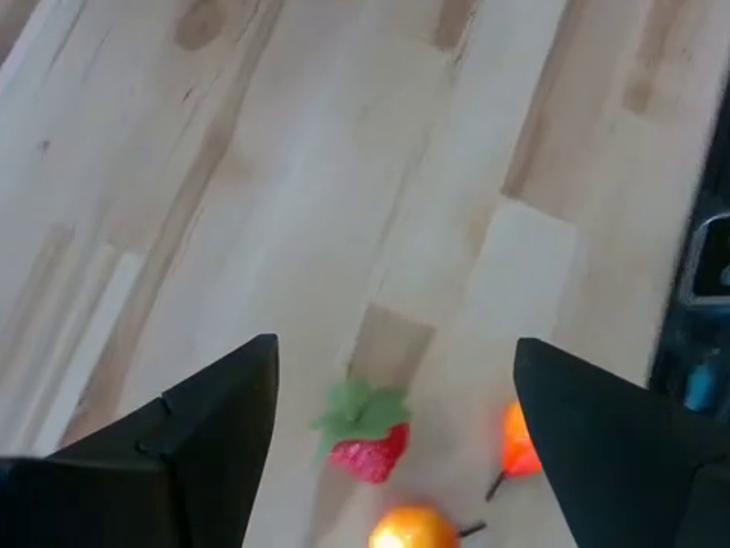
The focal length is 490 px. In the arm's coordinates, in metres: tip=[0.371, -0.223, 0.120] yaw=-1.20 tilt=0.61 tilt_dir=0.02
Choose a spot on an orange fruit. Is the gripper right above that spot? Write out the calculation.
Orange fruit: pixel (399, 525)
Spot straight below the gripper: (318, 376)
Error right in the picture ≈ 0.030 m
Error up in the picture ≈ -0.056 m
Picture right, in the arm's axes = (cos(yaw), sin(yaw)) = (cos(-1.20), sin(-1.20)) = (0.362, -0.932)
Picture up, in the arm's axes = (-sin(yaw), cos(yaw)) = (0.932, 0.362)
Move = error right * picture right + error up * picture up = 0.030 * (0.362, -0.932) + (-0.056) * (0.932, 0.362) = (-0.041, -0.048) m
New position = tip + move = (0.371, -0.223) + (-0.041, -0.048) = (0.330, -0.271) m
Length of the move = sqrt((-0.041)^2 + (-0.048)^2) = 0.063 m
Lined up (within 0.02 m)? 0.063 >= 0.02, so no
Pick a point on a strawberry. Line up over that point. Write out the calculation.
Strawberry: pixel (365, 428)
Spot straight below the gripper: (318, 376)
Error right in the picture ≈ 0.015 m
Error up in the picture ≈ -0.020 m
Picture right, in the arm's axes = (cos(yaw), sin(yaw)) = (cos(-1.20), sin(-1.20)) = (0.362, -0.932)
Picture up, in the arm's axes = (-sin(yaw), cos(yaw)) = (0.932, 0.362)
Move = error right * picture right + error up * picture up = 0.015 * (0.362, -0.932) + (-0.020) * (0.932, 0.362) = (-0.013, -0.021) m
New position = tip + move = (0.371, -0.223) + (-0.013, -0.021) = (0.358, -0.244) m
Length of the move = sqrt((-0.013)^2 + (-0.021)^2) = 0.025 m
Already lined up (within 0.02 m)? 0.025 >= 0.02, so no
